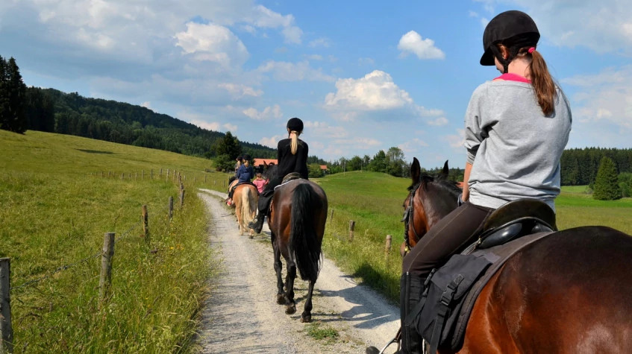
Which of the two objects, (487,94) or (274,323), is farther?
(274,323)

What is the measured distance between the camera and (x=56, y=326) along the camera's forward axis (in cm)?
379

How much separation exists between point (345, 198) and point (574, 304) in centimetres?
4016

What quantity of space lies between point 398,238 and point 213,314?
15.0 m

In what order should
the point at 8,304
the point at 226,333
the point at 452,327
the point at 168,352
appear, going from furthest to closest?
the point at 226,333 > the point at 168,352 > the point at 8,304 > the point at 452,327

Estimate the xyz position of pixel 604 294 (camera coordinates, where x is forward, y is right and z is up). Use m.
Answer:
(1.60, 1.16, -0.48)

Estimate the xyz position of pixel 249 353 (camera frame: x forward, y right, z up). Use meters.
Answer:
(4.93, -0.83, -2.20)

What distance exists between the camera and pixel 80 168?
49000mm

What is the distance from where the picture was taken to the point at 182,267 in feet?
20.7

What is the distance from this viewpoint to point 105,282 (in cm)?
518

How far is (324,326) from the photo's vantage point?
594 cm

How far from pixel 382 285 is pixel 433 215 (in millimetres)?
4172

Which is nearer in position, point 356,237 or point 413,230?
point 413,230

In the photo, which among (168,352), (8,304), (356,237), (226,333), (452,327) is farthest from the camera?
(356,237)

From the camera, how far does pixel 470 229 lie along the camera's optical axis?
2693mm

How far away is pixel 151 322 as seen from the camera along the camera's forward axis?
4684mm

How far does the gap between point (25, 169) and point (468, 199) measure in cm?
5016

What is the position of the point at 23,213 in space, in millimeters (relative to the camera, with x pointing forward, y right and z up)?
(16031, -11834, -1479)

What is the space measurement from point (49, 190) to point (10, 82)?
6572cm

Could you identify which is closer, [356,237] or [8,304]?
[8,304]

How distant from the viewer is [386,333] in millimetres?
5746

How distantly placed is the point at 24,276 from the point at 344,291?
23.7 feet

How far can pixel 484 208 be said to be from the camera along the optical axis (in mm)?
2617
